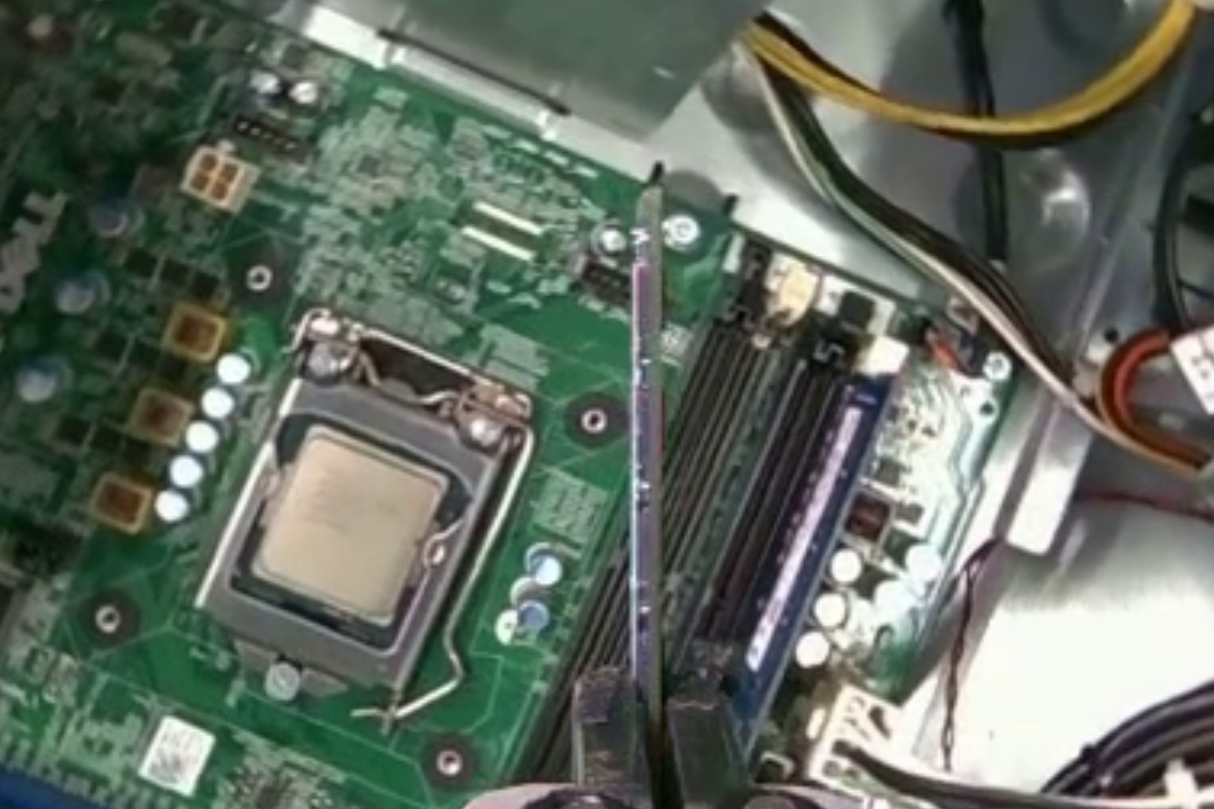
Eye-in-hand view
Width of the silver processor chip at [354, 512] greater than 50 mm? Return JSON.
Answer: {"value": false}
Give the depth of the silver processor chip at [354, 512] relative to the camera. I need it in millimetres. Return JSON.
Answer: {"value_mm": 255}
